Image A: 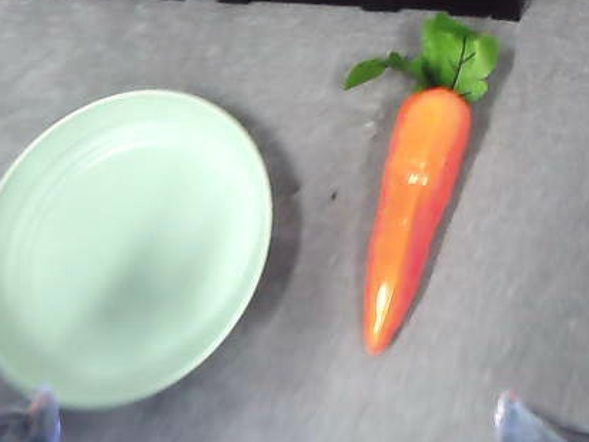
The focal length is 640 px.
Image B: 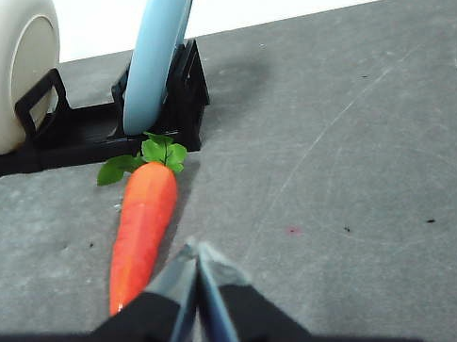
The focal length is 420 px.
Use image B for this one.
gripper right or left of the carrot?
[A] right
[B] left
[A]
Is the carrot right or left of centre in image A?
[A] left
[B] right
[B]
